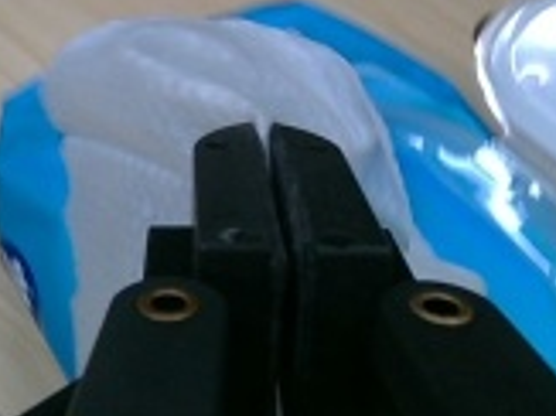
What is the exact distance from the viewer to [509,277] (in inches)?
6.40

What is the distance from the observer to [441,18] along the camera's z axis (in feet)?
1.065

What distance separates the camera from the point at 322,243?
0.075 metres

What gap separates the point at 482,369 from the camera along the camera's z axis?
63 millimetres

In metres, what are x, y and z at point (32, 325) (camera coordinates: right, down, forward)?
(-0.074, 0.035, 0.219)

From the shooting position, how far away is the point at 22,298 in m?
0.223

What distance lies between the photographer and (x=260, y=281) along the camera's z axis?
7.5 centimetres

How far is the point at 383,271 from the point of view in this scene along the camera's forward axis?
0.246 feet

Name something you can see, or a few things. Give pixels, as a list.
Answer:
- white wipe [182, 86]

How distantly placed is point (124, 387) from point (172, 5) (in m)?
0.267

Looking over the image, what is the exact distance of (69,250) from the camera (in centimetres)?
16.7

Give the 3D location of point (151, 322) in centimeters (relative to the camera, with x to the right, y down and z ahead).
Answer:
(-1.1, 1.0, 6.6)
